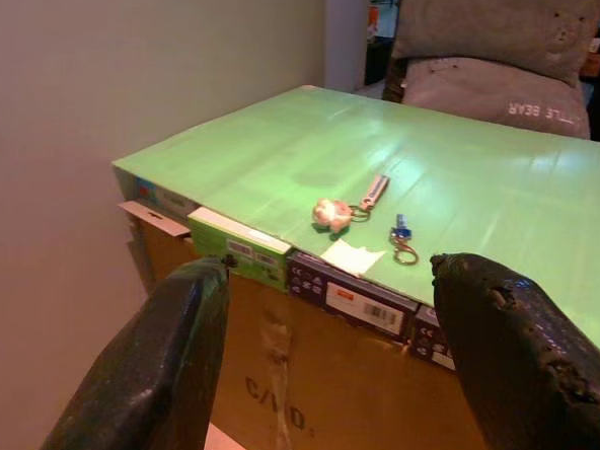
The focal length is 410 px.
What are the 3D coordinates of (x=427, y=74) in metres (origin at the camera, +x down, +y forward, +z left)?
(-0.351, 0.947, -0.296)

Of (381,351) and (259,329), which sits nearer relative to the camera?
(381,351)

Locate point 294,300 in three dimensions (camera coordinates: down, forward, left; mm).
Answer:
(79, 426, 6)

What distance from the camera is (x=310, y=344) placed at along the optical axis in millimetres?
451

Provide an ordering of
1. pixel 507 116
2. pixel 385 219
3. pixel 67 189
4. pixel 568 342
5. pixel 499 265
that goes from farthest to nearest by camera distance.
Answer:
pixel 507 116 > pixel 67 189 > pixel 385 219 > pixel 499 265 > pixel 568 342

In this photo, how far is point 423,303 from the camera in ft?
1.13

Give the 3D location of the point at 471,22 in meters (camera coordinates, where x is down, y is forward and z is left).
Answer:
(-0.441, 0.884, -0.375)

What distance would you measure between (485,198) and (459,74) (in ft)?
1.80

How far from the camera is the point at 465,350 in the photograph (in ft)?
0.28

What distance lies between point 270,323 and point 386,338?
0.16 m

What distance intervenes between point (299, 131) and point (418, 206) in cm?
26.6

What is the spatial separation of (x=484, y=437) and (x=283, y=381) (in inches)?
19.37

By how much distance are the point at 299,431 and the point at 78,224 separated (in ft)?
1.40

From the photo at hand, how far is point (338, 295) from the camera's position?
38.3 centimetres

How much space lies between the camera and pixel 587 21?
0.85 metres

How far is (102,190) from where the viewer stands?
1.821ft

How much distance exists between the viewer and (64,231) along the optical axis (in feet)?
1.74

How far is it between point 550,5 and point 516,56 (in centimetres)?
10.8

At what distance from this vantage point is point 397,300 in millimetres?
351

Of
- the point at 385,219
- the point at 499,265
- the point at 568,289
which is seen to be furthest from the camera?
the point at 385,219

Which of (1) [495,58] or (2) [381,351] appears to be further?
(1) [495,58]

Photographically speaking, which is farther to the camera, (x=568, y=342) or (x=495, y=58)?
(x=495, y=58)

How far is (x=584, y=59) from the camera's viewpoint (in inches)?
34.58
